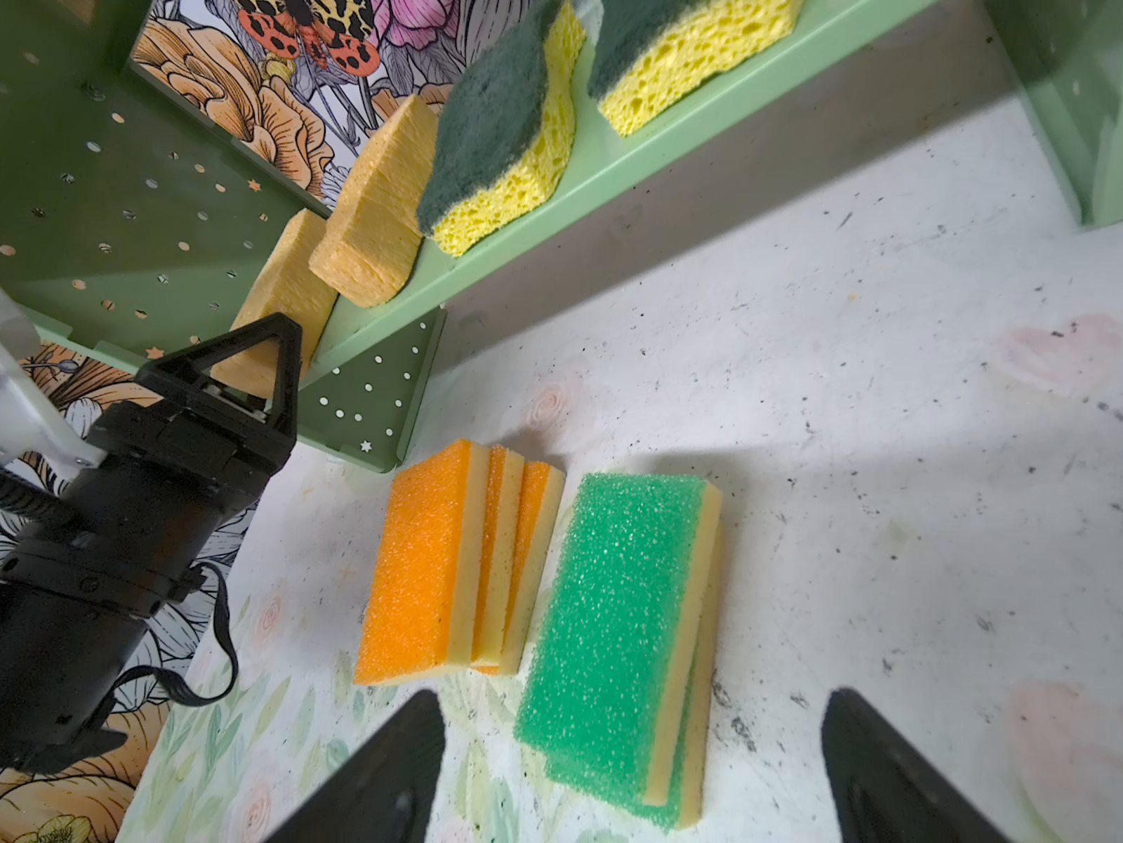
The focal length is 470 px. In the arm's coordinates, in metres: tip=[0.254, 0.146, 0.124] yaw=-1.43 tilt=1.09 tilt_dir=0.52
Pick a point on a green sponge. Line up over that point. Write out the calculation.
Green sponge: at (601, 709)
Spot straight below the gripper: (807, 719)
Error right in the image ≈ -0.066 m
Error up in the image ≈ 0.003 m
Image right, in the arm's axes = (cos(yaw), sin(yaw)) = (cos(-1.43), sin(-1.43)) = (0.140, -0.990)
Image up, in the arm's axes = (-sin(yaw), cos(yaw)) = (0.990, 0.140)
Move = error right · image right + error up · image up = -0.066 · (0.140, -0.990) + 0.003 · (0.990, 0.140) = (-0.006, 0.066) m
Target = tip + move = (0.254, 0.146) + (-0.006, 0.066) = (0.248, 0.212) m
Distance to move = √((-0.006)² + 0.066²) = 0.066 m
Already lined up (within 0.02 m)? 0.066 ≥ 0.02, so no
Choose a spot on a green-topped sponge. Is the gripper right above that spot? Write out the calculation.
Green-topped sponge: at (507, 121)
Spot straight below the gripper: (807, 719)
Error right in the image ≈ -0.033 m
Error up in the image ≈ 0.185 m
Image right, in the arm's axes = (cos(yaw), sin(yaw)) = (cos(-1.43), sin(-1.43)) = (0.140, -0.990)
Image up, in the arm's axes = (-sin(yaw), cos(yaw)) = (0.990, 0.140)
Move = error right · image right + error up · image up = -0.033 · (0.140, -0.990) + 0.185 · (0.990, 0.140) = (0.179, 0.059) m
Target = tip + move = (0.254, 0.146) + (0.179, 0.059) = (0.433, 0.205) m
Distance to move = √(0.179² + 0.059²) = 0.188 m
Lined up (within 0.02 m)? 0.188 ≥ 0.02, so no
